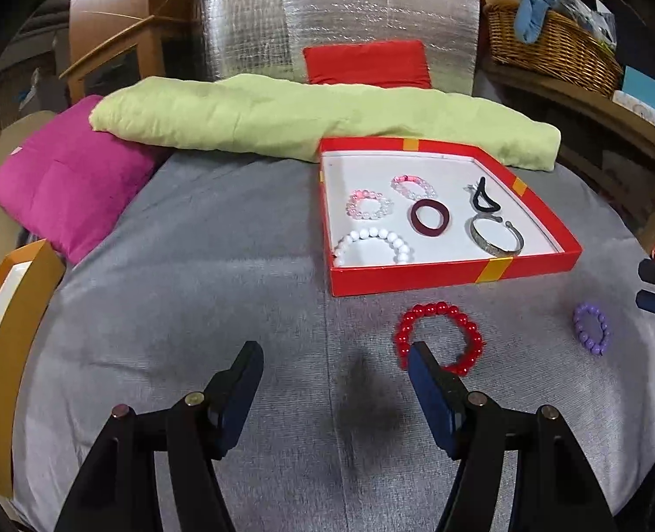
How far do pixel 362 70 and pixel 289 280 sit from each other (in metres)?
0.812

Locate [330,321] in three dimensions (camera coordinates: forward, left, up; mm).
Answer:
(186, -2, -39)

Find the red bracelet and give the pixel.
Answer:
[441,340]

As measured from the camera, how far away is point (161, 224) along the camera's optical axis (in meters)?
0.280

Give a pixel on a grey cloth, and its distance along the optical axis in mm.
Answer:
(203, 248), 248 mm

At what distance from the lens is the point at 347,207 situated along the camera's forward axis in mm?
279

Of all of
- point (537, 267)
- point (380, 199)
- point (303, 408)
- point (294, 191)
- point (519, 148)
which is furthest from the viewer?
point (519, 148)

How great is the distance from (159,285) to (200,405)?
0.189 metres

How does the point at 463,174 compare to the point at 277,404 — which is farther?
the point at 463,174

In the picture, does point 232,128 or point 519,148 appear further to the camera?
point 519,148

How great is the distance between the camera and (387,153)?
0.375 metres

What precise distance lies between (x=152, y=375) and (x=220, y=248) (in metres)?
0.136

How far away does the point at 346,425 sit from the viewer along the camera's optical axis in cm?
13.1

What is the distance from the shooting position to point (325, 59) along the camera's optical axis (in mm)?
692

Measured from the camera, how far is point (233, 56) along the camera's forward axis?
69.1cm

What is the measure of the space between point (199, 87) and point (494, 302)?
490 millimetres

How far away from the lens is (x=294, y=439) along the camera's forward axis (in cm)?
12.6

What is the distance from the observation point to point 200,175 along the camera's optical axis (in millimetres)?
364

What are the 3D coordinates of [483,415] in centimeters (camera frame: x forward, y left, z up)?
(6.1, -4.7, -4.5)

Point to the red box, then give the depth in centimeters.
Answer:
[447,272], 18.9 centimeters
